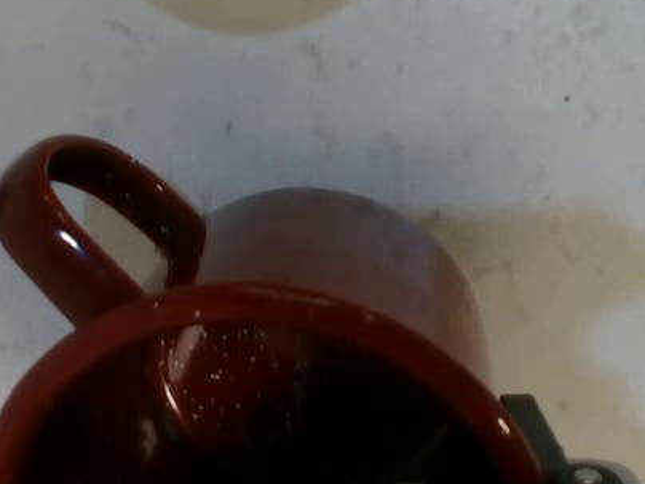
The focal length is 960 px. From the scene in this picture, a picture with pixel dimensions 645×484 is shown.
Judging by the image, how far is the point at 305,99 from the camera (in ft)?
0.82

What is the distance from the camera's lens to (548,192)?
9.78 inches

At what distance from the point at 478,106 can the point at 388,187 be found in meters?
0.03

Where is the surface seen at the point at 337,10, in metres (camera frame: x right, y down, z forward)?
(0.004, -0.058, 0.245)

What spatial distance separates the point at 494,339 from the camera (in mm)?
259

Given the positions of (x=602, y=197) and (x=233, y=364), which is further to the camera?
(x=602, y=197)

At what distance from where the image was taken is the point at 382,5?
0.24m

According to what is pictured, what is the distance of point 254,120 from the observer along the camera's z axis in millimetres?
254

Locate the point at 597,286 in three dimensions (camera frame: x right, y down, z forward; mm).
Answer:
(72, 12, 252)

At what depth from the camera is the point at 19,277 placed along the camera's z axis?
27.3 centimetres

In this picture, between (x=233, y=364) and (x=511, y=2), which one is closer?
(x=233, y=364)

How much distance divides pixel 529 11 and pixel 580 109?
2.7 cm

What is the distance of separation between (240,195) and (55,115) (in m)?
0.05

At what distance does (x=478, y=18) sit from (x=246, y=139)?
0.07 meters

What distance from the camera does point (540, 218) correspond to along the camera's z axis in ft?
0.82

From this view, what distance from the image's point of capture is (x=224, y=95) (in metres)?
0.25

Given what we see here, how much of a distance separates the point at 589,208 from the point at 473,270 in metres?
0.03

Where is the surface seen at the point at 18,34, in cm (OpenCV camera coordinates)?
(-8.0, -5.4, 25.7)

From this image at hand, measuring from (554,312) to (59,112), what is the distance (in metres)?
0.14

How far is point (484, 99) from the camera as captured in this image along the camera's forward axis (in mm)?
245

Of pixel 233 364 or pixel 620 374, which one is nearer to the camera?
pixel 233 364
